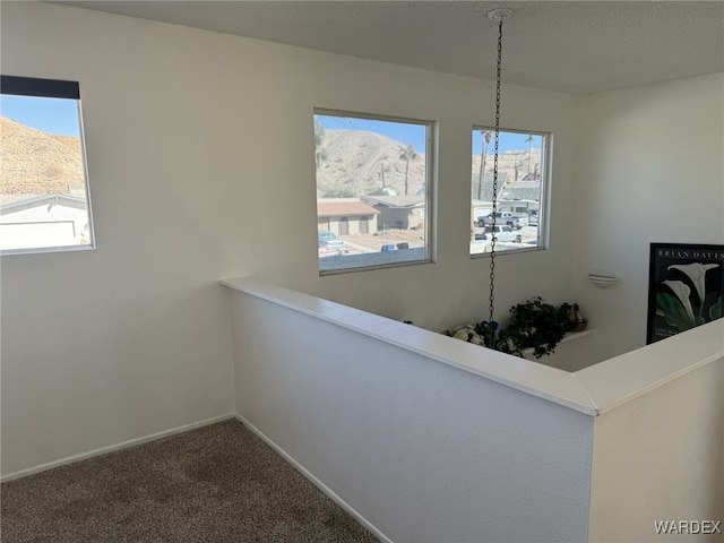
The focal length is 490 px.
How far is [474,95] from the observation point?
3891 millimetres

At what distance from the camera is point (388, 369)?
71.1 inches

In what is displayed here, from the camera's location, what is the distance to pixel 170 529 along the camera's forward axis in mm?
2055

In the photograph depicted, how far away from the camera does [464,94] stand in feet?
12.5

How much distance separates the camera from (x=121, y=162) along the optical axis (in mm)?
2521

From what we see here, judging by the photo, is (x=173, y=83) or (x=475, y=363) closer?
(x=475, y=363)

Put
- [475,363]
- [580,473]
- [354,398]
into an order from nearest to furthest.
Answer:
[580,473]
[475,363]
[354,398]

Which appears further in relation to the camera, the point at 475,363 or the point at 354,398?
the point at 354,398

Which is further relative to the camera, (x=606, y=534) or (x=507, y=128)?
(x=507, y=128)

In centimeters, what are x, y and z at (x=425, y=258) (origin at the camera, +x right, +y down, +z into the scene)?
(51, -10, 390)

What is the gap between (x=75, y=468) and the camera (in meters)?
2.52

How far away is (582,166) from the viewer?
4.79m

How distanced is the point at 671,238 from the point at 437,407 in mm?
3680

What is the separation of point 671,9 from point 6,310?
3589mm

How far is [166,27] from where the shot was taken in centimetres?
257

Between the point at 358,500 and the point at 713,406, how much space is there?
1374mm

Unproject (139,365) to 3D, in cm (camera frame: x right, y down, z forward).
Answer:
(-124, 53, 272)

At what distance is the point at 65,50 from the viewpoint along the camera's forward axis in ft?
7.64

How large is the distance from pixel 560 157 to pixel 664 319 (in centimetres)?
174

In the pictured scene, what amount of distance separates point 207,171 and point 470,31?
1.68m

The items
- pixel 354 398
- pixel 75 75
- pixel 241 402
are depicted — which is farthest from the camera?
pixel 241 402

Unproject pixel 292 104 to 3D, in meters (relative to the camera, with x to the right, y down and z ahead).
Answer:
(-0.43, -1.03, 3.01)

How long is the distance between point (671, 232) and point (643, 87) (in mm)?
1287
